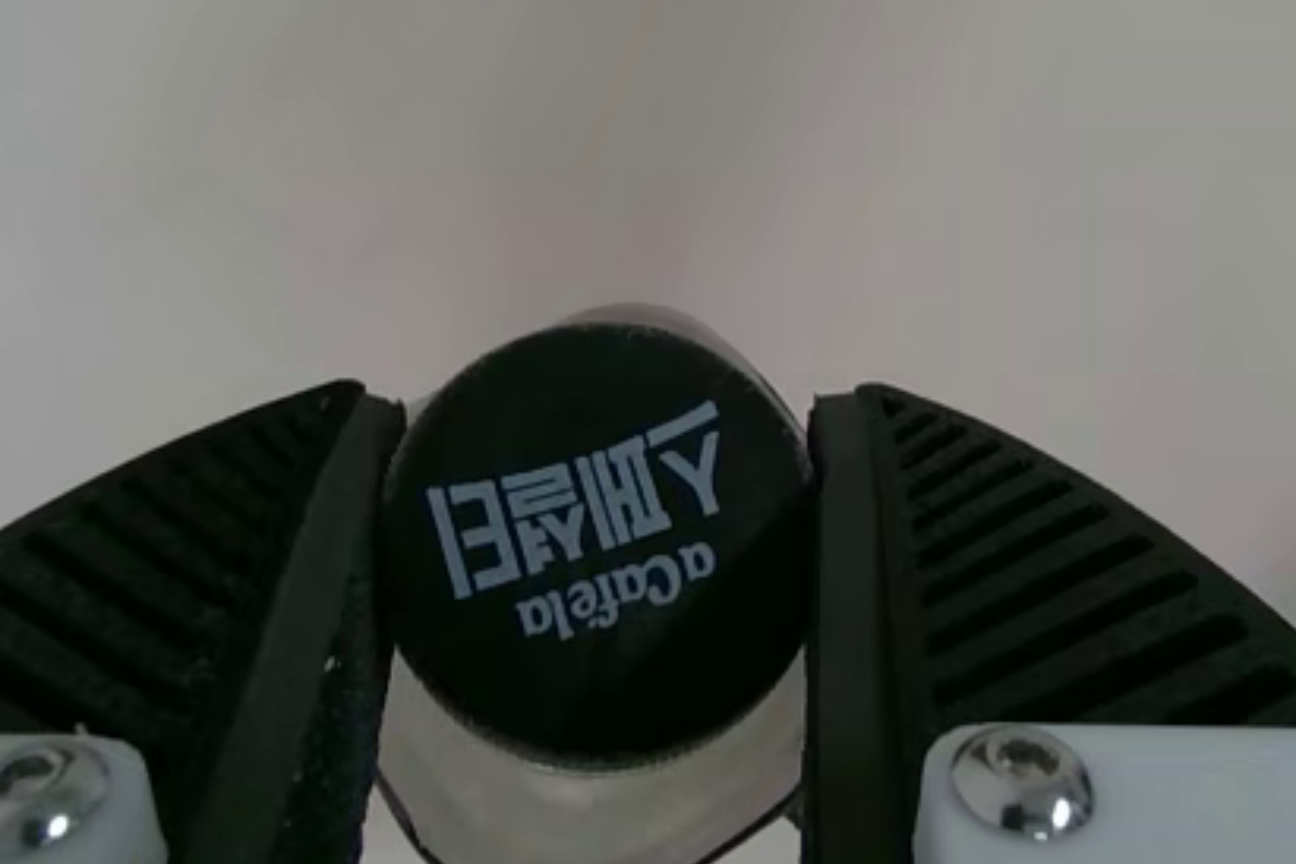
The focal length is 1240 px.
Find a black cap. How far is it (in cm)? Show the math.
Position in the image: (600, 493)
Endpoints: (597, 323), (597, 764)
Size in the image = 764 - 323 = 441 px
True size ~ 3.8 cm
Distance = focal length * true size / size in the image = 1240 * 3.8 / 441 = 10.7 cm
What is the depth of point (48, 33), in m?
0.36
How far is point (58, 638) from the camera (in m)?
0.09
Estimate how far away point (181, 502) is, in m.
0.10
